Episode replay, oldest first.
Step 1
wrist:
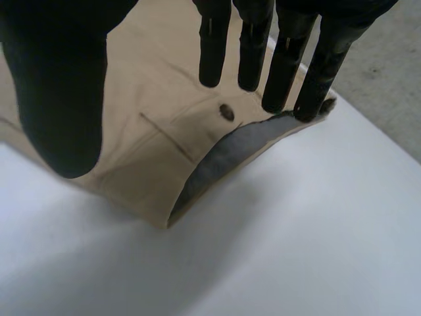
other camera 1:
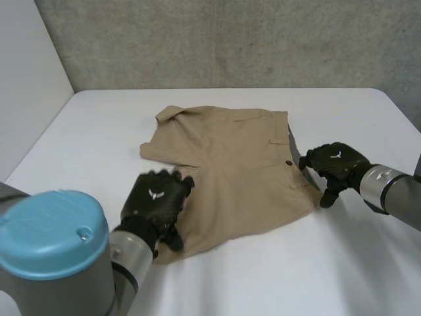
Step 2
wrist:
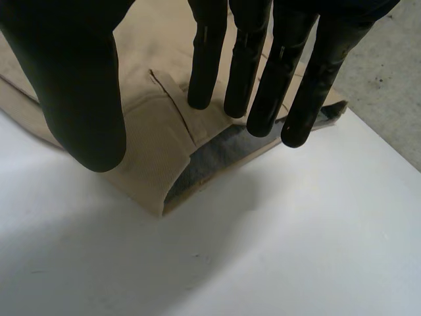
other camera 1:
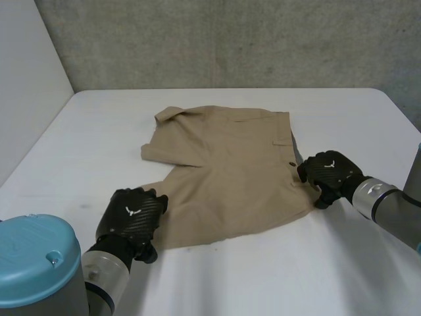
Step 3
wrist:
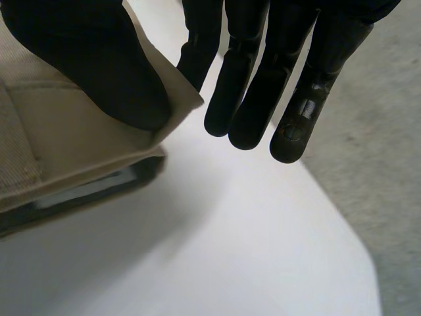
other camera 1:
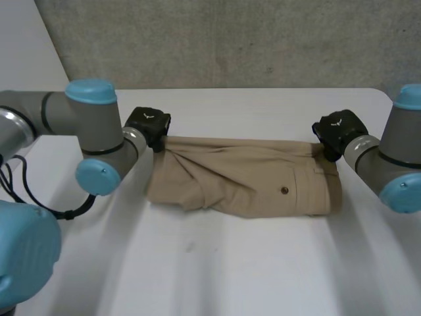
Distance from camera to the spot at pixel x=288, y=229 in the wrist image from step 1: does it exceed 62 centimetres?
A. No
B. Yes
A

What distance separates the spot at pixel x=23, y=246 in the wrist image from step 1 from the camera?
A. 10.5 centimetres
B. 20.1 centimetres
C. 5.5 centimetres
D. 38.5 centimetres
B

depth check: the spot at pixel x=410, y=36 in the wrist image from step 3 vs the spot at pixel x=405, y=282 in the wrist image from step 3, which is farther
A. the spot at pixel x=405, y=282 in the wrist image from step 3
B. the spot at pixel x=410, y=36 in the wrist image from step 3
A

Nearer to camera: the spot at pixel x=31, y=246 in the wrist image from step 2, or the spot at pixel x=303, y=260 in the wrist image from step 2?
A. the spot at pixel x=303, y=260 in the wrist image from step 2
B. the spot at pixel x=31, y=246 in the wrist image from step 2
B

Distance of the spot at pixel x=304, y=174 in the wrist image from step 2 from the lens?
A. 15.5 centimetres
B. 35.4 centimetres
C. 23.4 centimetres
B

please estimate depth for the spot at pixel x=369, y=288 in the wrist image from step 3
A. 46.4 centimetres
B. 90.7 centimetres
A

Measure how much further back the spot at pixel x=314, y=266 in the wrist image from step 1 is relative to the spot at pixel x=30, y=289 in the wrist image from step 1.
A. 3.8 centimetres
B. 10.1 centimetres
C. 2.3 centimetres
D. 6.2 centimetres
B

